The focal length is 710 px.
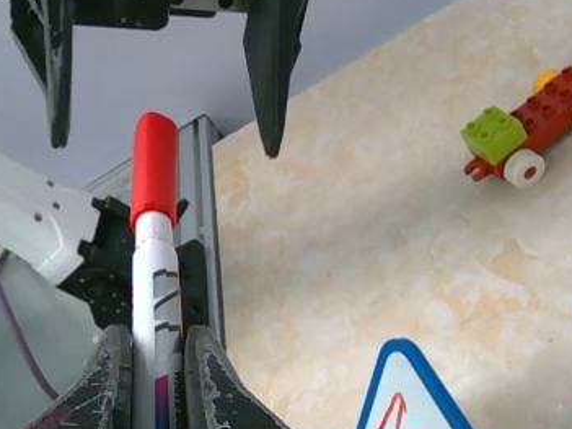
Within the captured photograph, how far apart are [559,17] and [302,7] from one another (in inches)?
19.21

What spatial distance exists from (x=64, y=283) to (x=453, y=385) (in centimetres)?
30.3

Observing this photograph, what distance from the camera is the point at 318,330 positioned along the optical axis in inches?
22.73

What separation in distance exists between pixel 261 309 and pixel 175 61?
0.343 metres

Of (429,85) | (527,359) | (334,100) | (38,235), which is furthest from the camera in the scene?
(334,100)

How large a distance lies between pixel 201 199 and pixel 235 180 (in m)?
0.043

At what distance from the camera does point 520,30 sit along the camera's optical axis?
0.665 m

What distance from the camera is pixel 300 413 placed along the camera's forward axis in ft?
1.757

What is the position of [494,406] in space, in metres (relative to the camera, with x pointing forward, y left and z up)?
(0.464, -0.130, -0.123)

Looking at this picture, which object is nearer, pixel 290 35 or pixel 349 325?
pixel 290 35

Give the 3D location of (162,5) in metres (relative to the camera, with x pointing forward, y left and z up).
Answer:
(0.268, 0.048, 0.079)

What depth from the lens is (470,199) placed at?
0.579m

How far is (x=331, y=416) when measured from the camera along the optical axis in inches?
20.47

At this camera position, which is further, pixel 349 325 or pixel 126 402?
pixel 349 325

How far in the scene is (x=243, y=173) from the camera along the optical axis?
2.498 ft

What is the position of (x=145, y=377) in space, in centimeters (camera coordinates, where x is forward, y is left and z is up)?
(10.5, 2.2, -2.5)

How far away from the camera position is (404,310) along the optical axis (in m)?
0.546

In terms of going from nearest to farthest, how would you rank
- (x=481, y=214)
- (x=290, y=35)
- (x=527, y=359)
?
(x=290, y=35) < (x=527, y=359) < (x=481, y=214)

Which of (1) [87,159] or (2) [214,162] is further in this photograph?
(1) [87,159]

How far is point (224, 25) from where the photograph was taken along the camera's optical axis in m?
0.796

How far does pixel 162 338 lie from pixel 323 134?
61.3 centimetres

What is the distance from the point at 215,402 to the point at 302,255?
54.3 cm

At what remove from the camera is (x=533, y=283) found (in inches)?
19.90
